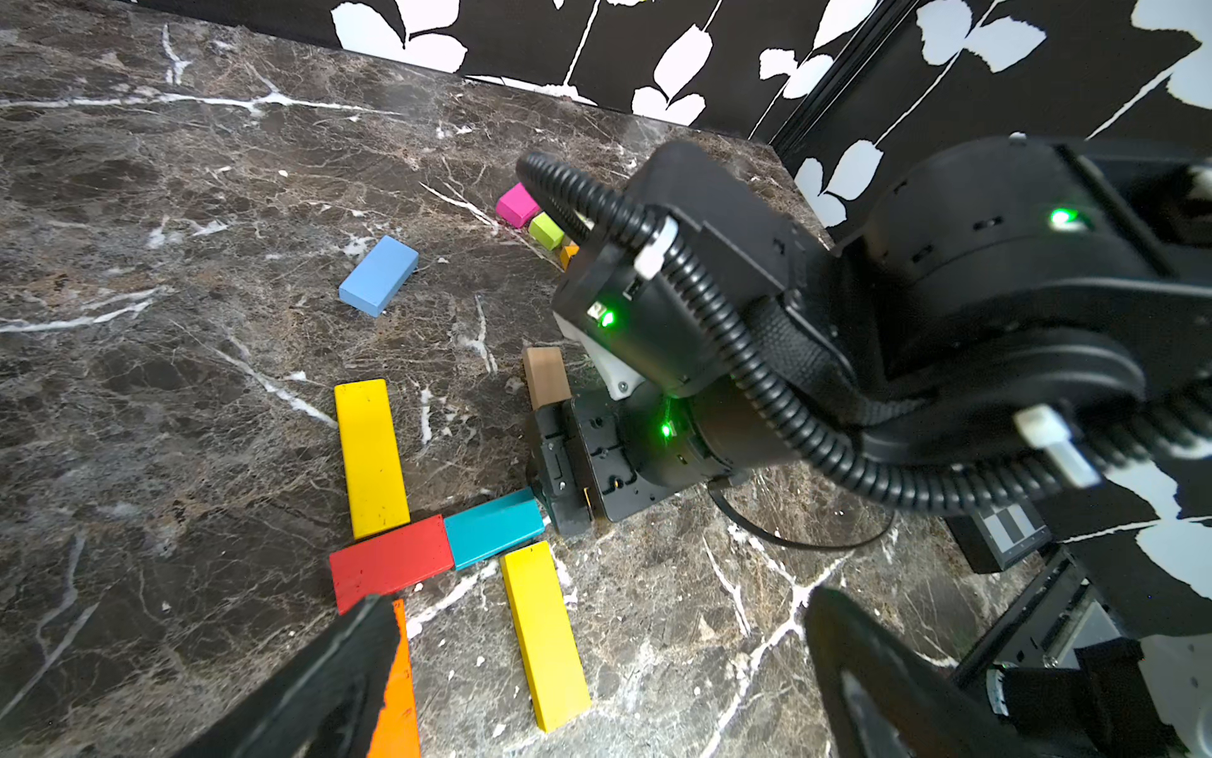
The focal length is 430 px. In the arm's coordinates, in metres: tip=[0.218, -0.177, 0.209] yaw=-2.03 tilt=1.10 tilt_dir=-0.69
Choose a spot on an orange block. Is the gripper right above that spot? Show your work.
Orange block: at (401, 709)
Spot straight below the gripper: (455, 645)
Gap right in the image ≈ -0.024 m
Gap up in the image ≈ -0.026 m
Image right, in the arm's axes = (cos(yaw), sin(yaw)) = (cos(-2.03), sin(-2.03)) = (-0.443, -0.896)
Image up, in the arm's axes = (-sin(yaw), cos(yaw)) = (0.896, -0.443)
Move = gap right · image right + gap up · image up = -0.024 · (-0.443, -0.896) + (-0.026) · (0.896, -0.443) = (-0.013, 0.033) m
Goal = tip + move = (0.218, -0.177) + (-0.013, 0.033) = (0.205, -0.144) m
Distance to move = √((-0.013)² + 0.033²) = 0.035 m
Lined up (within 0.02 m)? 0.035 ≥ 0.02, so no
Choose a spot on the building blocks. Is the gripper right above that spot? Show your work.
Building blocks: at (408, 556)
Spot straight below the gripper: (455, 645)
Gap right in the image ≈ -0.036 m
Gap up in the image ≈ 0.039 m
Image right, in the arm's axes = (cos(yaw), sin(yaw)) = (cos(-2.03), sin(-2.03)) = (-0.443, -0.896)
Image up, in the arm's axes = (-sin(yaw), cos(yaw)) = (0.896, -0.443)
Move = gap right · image right + gap up · image up = -0.036 · (-0.443, -0.896) + 0.039 · (0.896, -0.443) = (0.051, 0.015) m
Goal = tip + move = (0.218, -0.177) + (0.051, 0.015) = (0.269, -0.162) m
Distance to move = √(0.051² + 0.015²) = 0.053 m
Lined up (within 0.02 m)? 0.053 ≥ 0.02, so no
